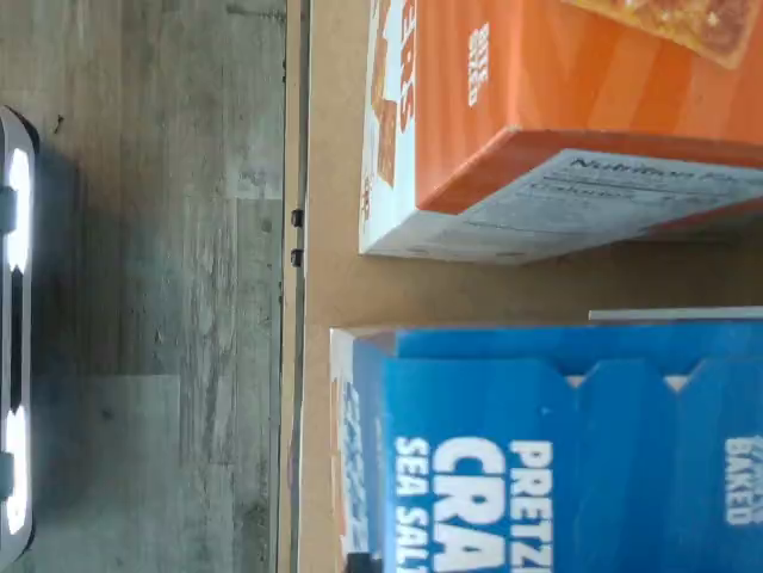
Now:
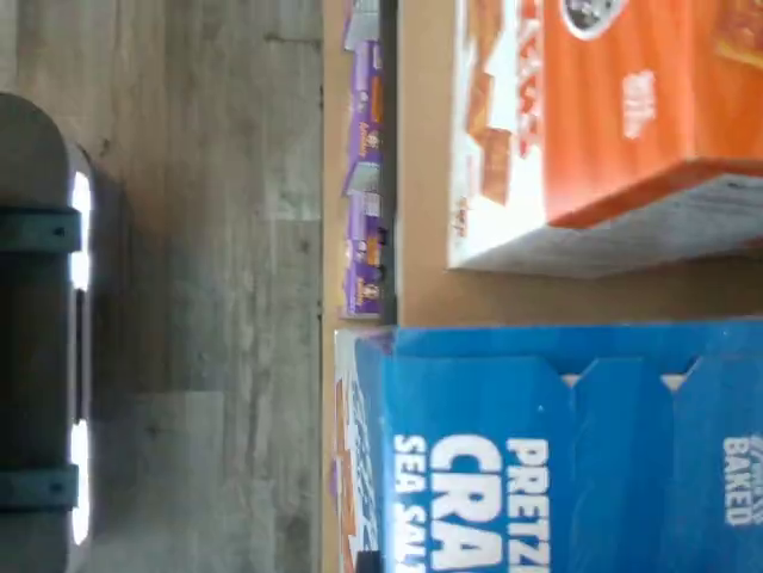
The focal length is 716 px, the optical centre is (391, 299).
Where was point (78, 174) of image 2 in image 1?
[17, 151]
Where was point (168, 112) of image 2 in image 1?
[124, 86]
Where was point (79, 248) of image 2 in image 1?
[15, 228]
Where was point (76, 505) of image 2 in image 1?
[12, 495]
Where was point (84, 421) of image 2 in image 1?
[22, 406]
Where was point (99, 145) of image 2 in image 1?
[53, 121]
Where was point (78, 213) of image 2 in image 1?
[14, 191]
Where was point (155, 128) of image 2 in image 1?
[111, 102]
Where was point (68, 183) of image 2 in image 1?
[5, 160]
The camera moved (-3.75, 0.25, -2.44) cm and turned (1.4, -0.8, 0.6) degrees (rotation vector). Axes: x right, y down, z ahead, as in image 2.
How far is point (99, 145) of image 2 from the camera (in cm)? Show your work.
Same point in image 1: (53, 121)
Lens distortion: small
Corrected for the turn = (53, 121) rotated by (-1.4, 0.8, -0.6) degrees = (65, 144)
Parallax in x = 65 - 99 = -34 px
Pixels from centre = 65 - 391 = -326 px
Depth = (focal length * move right - pixels from centre * move ahead) / parallax = (716 * (-3.75) - (-326) * (-2.44)) / (-34) = (-2685 - 795.44) / (-34) = -3480.44 / (-34) = 102.4 cm
